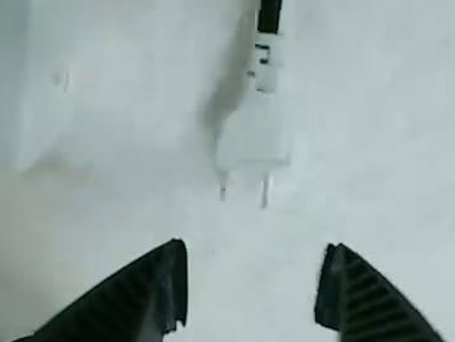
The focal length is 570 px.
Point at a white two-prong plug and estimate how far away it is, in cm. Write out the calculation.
Position in the image: (255, 135)
Endpoints: (228, 119), (285, 119)
Apparent size = 285 - 228 = 57 px
Actual size ≈ 1.7 cm
Distance from the camera = focal length × actual size / apparent size = 570 × 1.7 / 57 = 17.0 cm
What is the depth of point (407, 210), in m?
0.18
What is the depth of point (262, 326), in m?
0.21
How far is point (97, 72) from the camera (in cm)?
15.8
